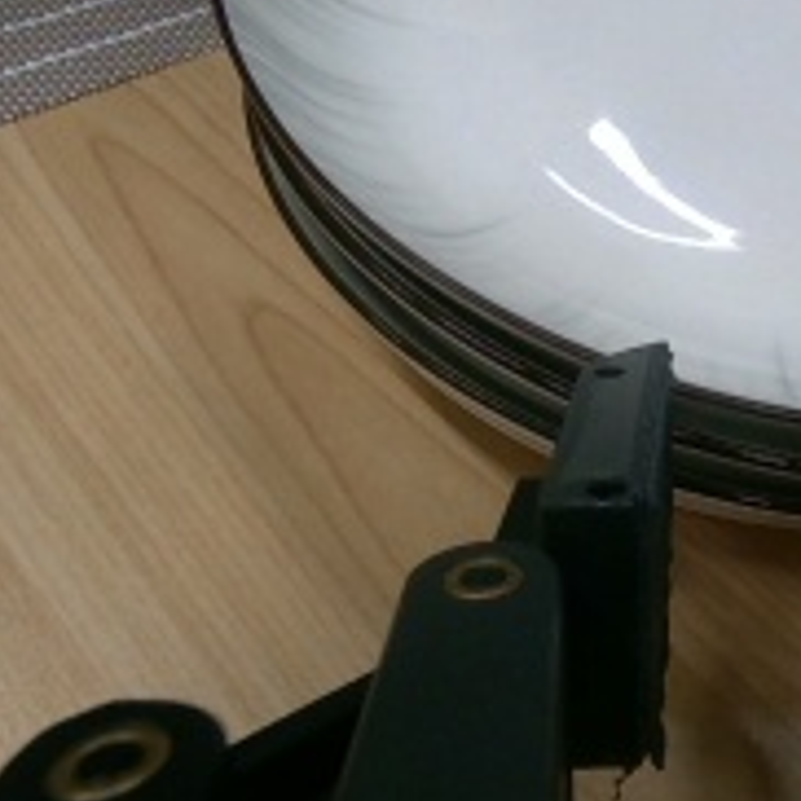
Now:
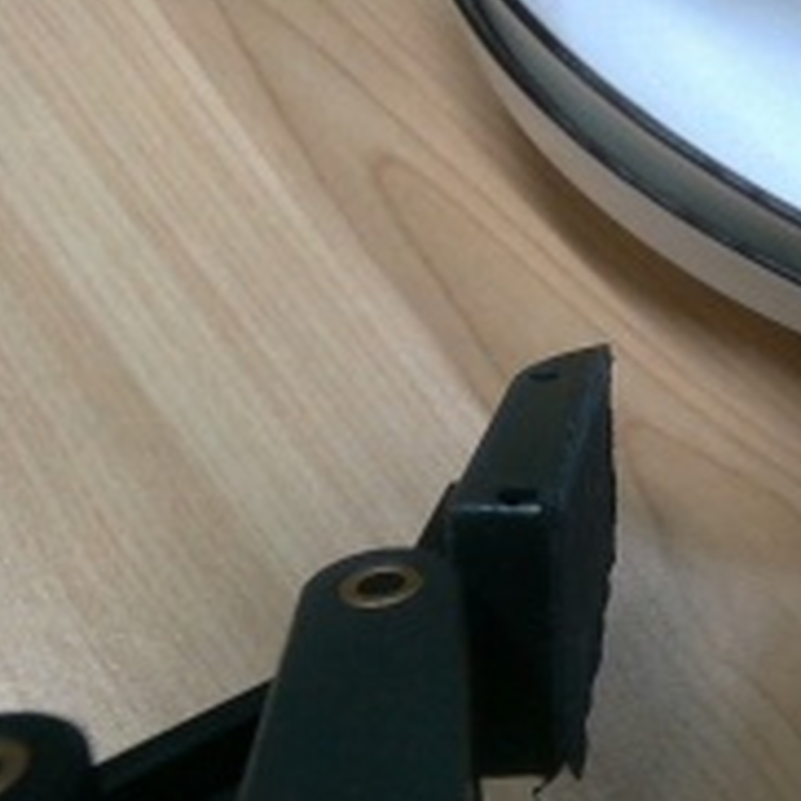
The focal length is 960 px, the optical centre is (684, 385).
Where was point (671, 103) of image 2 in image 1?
[523, 230]
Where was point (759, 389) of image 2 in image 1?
hidden
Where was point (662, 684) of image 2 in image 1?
out of view
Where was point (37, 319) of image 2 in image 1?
out of view
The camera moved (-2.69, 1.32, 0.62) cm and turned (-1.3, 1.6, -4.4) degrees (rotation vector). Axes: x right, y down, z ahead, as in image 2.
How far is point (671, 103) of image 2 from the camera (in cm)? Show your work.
Match in image 1: (523, 230)
Lens distortion: small
With the camera's turn undone = (523, 230) rotated by (1.3, -1.6, 4.4) degrees = (508, 194)
Shift in x = 508 − 671 = -163 px
Pixels from centre = 508 − 684 = -176 px
Depth = (focal length × move right − pixels from centre × move ahead) ÷ shift = (960 × (-2.69) − (-176) × 0.62) ÷ (-163) = (-2582.4 − (-109.12)) ÷ (-163) = -2473.28 ÷ (-163) = 15.2 cm
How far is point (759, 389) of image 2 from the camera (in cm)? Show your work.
Match in image 1: hidden, so can't triangulate
Depth by eye ≈ 14.1 cm
